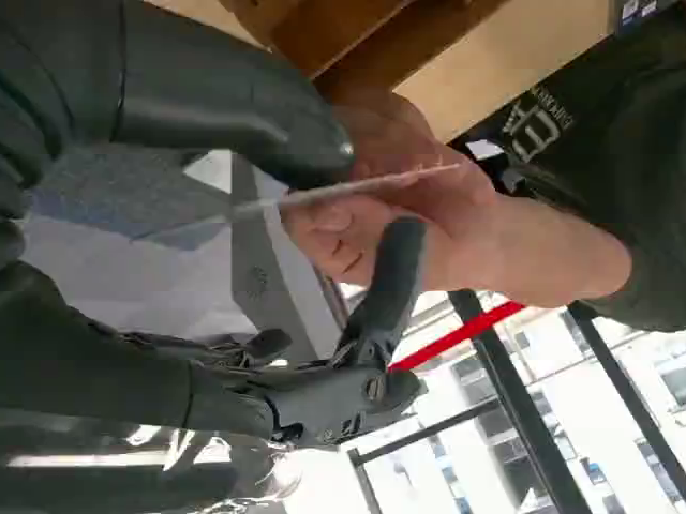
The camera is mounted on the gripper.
1. Let me know the depth of the spot at [312, 278]. I need it in centimetres.
145 centimeters
2. Am I right that the spot at [208, 334] is closer to the camera than the spot at [375, 67], or not? Yes or no?
No
3. Report the depth value at the spot at [272, 295]. I need it in centimetres.
132 centimeters
